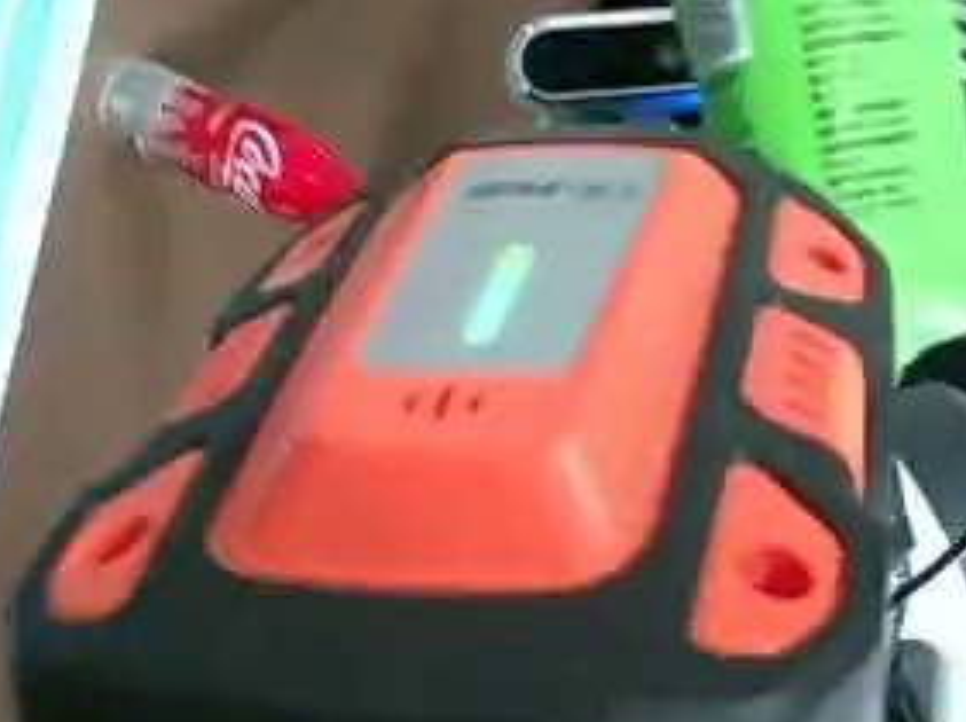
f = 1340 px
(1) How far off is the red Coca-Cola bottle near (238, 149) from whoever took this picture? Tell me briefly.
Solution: 28.7in or so.
